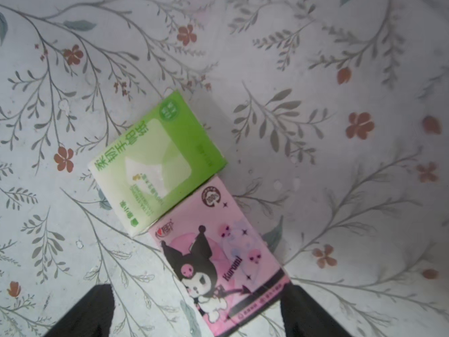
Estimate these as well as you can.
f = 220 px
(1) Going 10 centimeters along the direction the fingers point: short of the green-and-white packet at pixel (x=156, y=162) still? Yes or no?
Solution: no
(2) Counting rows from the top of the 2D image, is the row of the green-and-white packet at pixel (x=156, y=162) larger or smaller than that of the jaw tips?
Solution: smaller
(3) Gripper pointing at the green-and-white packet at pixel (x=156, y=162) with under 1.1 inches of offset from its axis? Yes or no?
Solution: no
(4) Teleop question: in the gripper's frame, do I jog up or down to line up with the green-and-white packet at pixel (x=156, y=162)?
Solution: up
